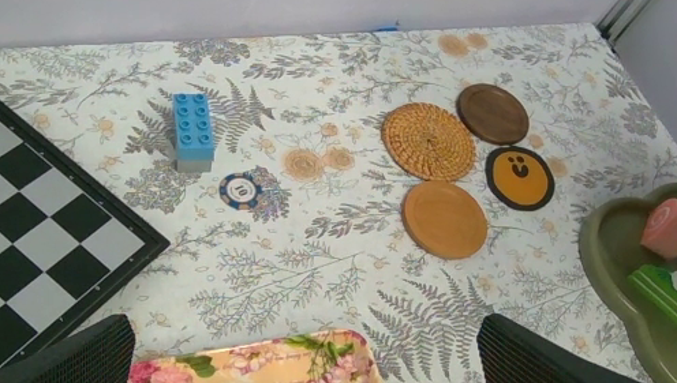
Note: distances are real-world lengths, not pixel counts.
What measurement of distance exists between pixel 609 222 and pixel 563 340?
16.2cm

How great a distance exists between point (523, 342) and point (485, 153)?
570mm

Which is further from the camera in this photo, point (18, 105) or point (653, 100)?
point (653, 100)

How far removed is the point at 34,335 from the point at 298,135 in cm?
31.5

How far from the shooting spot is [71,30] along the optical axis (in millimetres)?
593

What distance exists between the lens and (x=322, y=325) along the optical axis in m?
0.501

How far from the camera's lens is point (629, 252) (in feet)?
2.089

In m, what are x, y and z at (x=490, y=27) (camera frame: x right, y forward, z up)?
(0.201, 0.808, 0.215)

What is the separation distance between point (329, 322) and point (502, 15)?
0.514m

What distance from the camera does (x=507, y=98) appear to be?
72.6cm

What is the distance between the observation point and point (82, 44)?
1.993 feet

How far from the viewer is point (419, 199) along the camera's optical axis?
23.67 inches

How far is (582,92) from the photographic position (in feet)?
2.560

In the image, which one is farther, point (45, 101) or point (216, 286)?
point (45, 101)

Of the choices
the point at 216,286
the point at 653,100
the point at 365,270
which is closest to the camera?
the point at 216,286

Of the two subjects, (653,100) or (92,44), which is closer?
(92,44)

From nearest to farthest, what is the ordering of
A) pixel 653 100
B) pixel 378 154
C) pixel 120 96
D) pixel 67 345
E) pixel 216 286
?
pixel 67 345 < pixel 216 286 < pixel 120 96 < pixel 378 154 < pixel 653 100

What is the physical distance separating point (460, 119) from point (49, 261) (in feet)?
1.508

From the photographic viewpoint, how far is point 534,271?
0.594m

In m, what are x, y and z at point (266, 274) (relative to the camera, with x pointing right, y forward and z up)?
(-0.064, 0.514, -0.074)

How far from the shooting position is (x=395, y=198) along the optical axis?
1.970 feet

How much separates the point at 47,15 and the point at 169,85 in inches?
5.10

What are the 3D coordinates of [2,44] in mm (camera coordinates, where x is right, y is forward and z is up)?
(-331, 577, 145)
